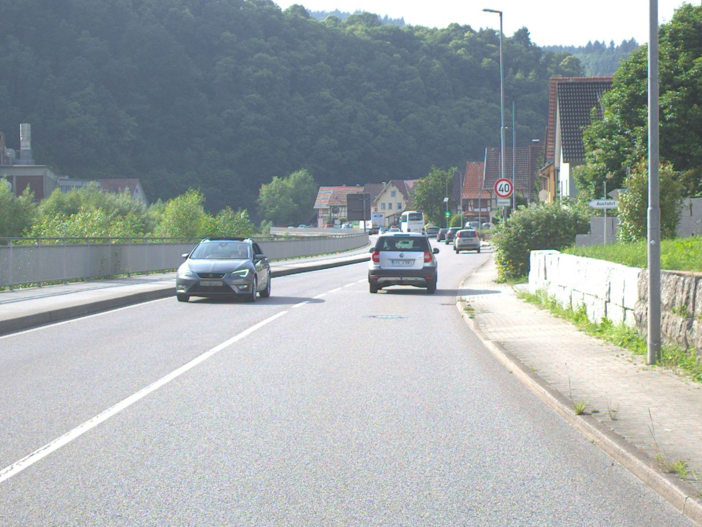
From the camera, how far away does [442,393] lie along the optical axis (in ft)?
50.6

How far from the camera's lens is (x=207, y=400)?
47.2 ft

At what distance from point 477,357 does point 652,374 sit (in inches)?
174

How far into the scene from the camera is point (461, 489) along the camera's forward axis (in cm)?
961

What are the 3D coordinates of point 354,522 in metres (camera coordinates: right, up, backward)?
(0.02, -1.40, -8.45)

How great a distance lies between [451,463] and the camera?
10709mm

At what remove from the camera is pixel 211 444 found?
1145 cm

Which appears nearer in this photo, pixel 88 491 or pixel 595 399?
pixel 88 491

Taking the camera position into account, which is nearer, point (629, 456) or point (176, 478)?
point (176, 478)

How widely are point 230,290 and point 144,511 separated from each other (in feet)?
87.3

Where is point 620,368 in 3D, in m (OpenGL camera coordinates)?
(2.89, -1.12, -16.64)

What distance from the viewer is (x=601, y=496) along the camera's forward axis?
931 cm

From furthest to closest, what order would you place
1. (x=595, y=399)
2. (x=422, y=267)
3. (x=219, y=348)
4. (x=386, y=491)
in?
(x=422, y=267)
(x=219, y=348)
(x=595, y=399)
(x=386, y=491)

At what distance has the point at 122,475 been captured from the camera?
9.92 meters

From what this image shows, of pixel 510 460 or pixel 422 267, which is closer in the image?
pixel 510 460

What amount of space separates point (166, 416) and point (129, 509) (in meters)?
4.44

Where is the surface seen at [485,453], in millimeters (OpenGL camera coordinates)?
(962, -1344, -11077)

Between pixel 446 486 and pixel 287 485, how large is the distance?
39.3 inches

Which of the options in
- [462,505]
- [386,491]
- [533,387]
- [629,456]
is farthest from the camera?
[533,387]

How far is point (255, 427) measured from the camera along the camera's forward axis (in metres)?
12.5

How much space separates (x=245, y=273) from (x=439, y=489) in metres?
26.0

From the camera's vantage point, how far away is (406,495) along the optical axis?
934cm

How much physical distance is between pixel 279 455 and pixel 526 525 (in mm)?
2923
